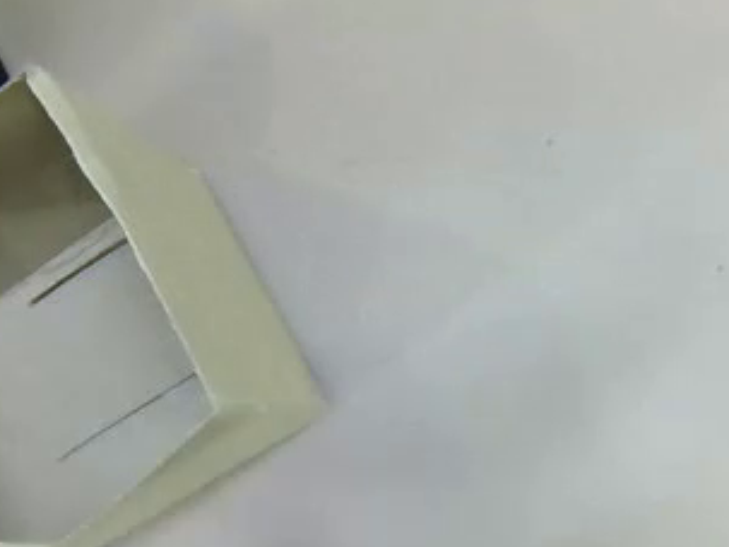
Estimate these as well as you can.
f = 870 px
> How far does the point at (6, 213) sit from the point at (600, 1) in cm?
18.0
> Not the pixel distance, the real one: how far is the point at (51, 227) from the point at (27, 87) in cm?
7.8
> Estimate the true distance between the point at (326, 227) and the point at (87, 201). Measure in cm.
6.9
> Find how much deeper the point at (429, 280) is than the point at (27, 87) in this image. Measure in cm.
6.7
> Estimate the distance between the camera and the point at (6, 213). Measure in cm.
22.1
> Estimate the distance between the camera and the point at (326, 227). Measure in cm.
24.9
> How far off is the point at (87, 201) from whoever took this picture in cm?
24.3
